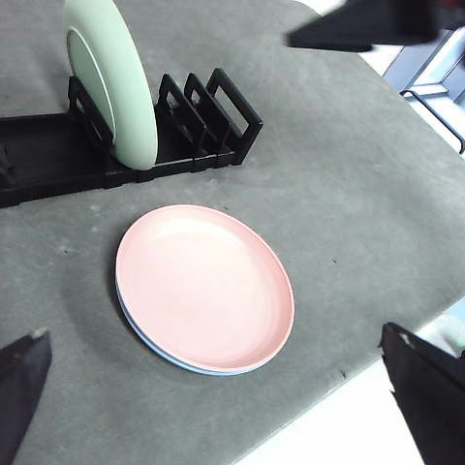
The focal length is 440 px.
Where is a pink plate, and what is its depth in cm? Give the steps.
Location: (204, 288)
Edges: (137, 221), (272, 356)
Size in pixels = sqrt((272 - 137)^2 + (356 - 221)^2) = 191 px
Real size ≈ 20.0 cm
Distance from the camera = focal length * real size / size in pixels = 440 * 20.0 / 191 = 46.1 cm
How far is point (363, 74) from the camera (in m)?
1.016
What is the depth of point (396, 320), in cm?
57.8
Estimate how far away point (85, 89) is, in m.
0.500
